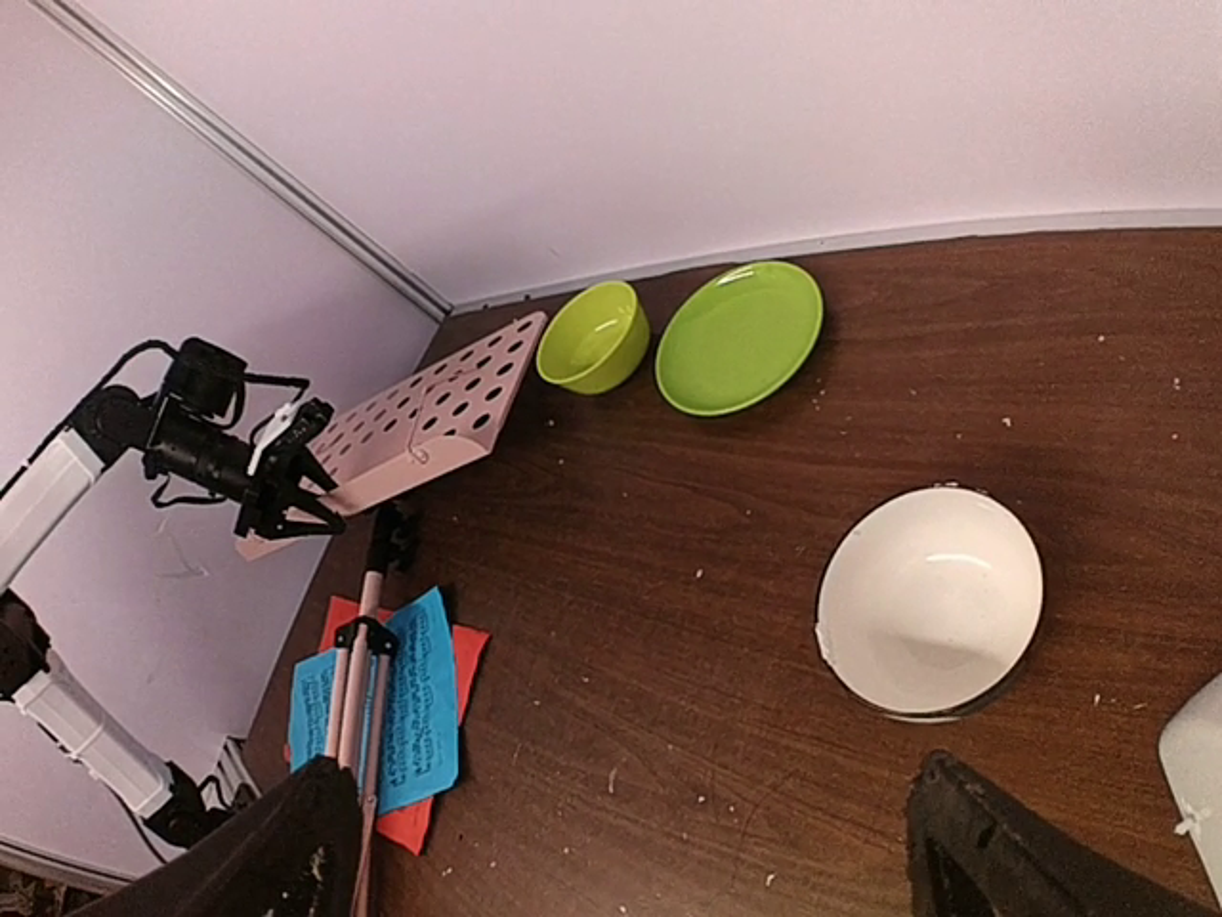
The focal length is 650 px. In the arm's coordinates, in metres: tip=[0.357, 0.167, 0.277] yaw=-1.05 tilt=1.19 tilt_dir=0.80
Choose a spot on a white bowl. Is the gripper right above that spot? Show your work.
White bowl: at (930, 593)
Going straight down, the gripper lands at: (936, 836)
Error right in the image ≈ 0.026 m
Error up in the image ≈ 0.123 m
Image right, in the arm's axes = (cos(yaw), sin(yaw)) = (cos(-1.05), sin(-1.05)) = (0.498, -0.867)
Image up, in the arm's axes = (-sin(yaw), cos(yaw)) = (0.867, 0.498)
Move = error right · image right + error up · image up = 0.026 · (0.498, -0.867) + 0.123 · (0.867, 0.498) = (0.120, 0.039) m
New position = tip + move = (0.357, 0.167) + (0.120, 0.039) = (0.477, 0.206) m
Length of the move = √(0.120² + 0.039²) = 0.126 m
Lined up (within 0.02 m)? 0.126 ≥ 0.02, so no
